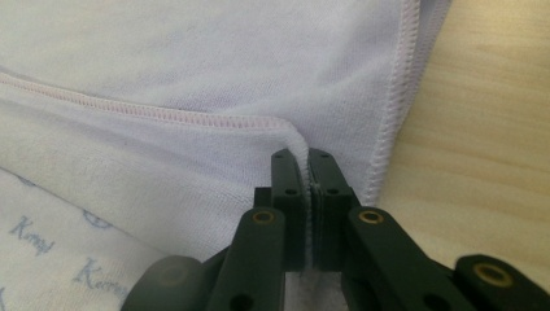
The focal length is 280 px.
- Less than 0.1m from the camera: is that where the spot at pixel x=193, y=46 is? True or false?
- false
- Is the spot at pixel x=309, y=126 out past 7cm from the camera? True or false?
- true
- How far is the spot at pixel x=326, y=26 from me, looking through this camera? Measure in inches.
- 6in
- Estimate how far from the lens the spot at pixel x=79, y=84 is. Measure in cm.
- 18cm
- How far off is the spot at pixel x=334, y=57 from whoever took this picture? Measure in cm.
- 13cm
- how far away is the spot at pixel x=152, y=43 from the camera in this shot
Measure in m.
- 0.18m
